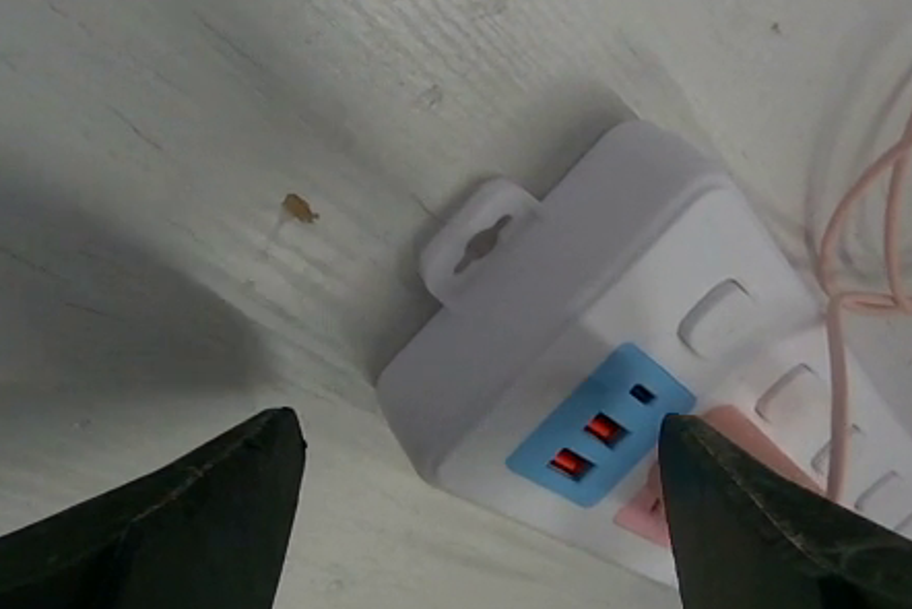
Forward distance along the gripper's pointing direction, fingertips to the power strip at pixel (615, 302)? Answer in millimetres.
About 14 mm, forward only.
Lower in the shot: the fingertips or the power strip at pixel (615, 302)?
The fingertips are lower in the shot.
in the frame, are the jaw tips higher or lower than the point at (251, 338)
In the frame, the jaw tips appear lower than the point at (251, 338).
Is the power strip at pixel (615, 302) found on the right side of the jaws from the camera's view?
Yes
